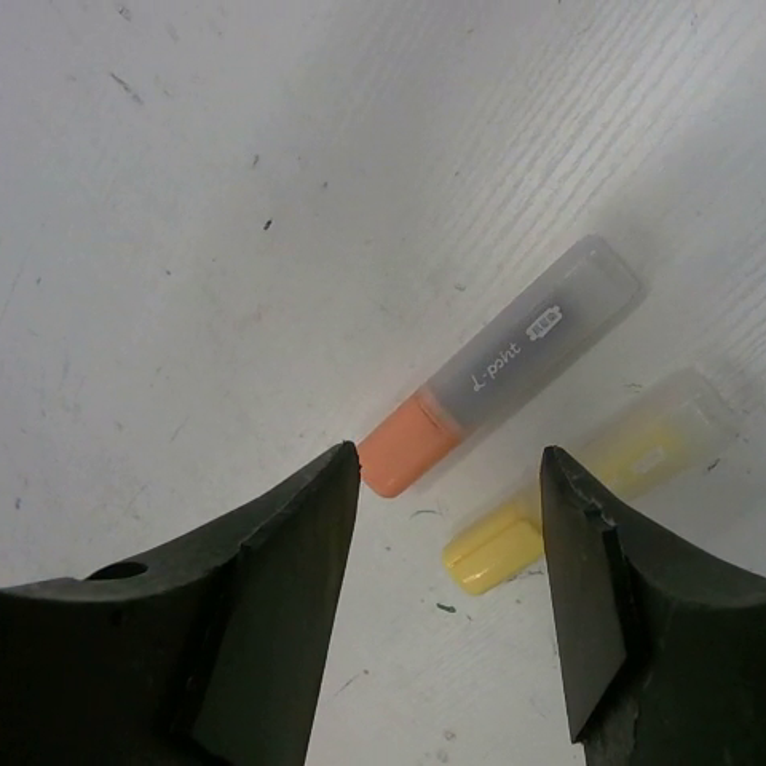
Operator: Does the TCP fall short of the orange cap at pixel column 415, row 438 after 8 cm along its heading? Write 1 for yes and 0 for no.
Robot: 0
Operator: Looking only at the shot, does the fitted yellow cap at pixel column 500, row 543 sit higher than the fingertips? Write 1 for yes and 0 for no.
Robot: 0.
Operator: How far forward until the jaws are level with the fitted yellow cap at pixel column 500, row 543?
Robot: The gripper's remaining advance to be level with the fitted yellow cap at pixel column 500, row 543 is 1.7 cm.
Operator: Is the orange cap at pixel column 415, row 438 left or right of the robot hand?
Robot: Relative to my fingers, the orange cap at pixel column 415, row 438 is on my left.
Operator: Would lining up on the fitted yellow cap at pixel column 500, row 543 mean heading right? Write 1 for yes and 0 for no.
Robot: 1
